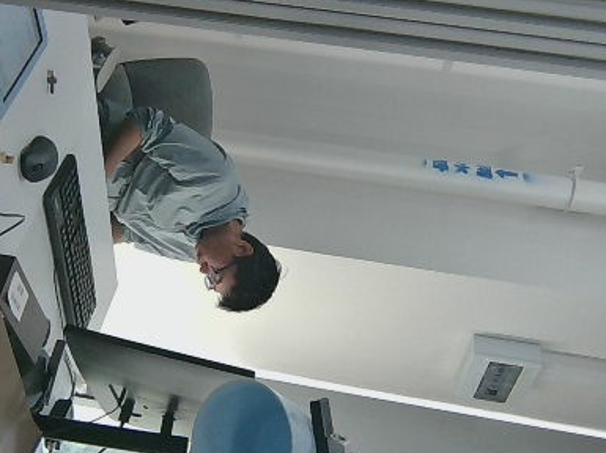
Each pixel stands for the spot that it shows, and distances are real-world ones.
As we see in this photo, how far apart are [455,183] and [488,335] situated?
570 mm

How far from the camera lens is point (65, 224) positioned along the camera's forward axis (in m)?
1.410

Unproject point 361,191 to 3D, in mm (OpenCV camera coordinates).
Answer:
(210, -129, 2723)

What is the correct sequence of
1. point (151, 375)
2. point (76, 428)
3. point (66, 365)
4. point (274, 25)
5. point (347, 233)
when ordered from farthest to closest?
point (347, 233)
point (66, 365)
point (76, 428)
point (151, 375)
point (274, 25)

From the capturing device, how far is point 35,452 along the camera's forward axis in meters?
1.167

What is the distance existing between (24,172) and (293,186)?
156.2 cm

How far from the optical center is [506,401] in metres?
2.897

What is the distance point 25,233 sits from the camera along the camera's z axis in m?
1.269

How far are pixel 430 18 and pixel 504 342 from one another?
7.558ft

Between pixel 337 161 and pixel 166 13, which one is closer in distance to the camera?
pixel 166 13

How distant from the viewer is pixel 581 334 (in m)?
2.673

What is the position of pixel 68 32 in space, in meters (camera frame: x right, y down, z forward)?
(-0.433, -0.360, 1.328)

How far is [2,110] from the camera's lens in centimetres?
103.9

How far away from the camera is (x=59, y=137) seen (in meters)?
1.357

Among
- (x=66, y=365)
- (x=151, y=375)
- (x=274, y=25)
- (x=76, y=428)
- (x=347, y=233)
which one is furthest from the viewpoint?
(x=347, y=233)

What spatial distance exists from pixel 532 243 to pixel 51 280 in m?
1.783

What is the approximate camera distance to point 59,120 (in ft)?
4.411

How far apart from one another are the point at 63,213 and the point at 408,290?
4.905ft

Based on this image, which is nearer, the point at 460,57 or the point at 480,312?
the point at 460,57

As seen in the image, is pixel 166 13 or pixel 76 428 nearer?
pixel 166 13

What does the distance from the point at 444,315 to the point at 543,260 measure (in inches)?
15.06

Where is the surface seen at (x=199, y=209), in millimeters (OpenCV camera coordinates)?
(-299, -48, 2093)

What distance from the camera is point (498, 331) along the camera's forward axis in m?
2.716
